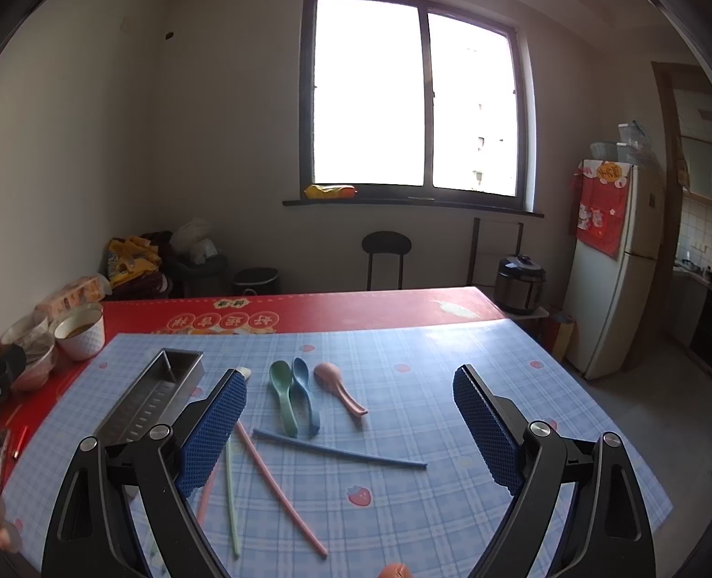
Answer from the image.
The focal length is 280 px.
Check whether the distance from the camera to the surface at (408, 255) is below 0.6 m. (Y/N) N
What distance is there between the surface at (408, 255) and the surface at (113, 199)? Just about 151.7 cm.
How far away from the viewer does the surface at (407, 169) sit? Somewhere near 148.3 cm.
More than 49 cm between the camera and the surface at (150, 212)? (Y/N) Y
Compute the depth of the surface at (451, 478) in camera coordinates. Depth: 26.4 cm.
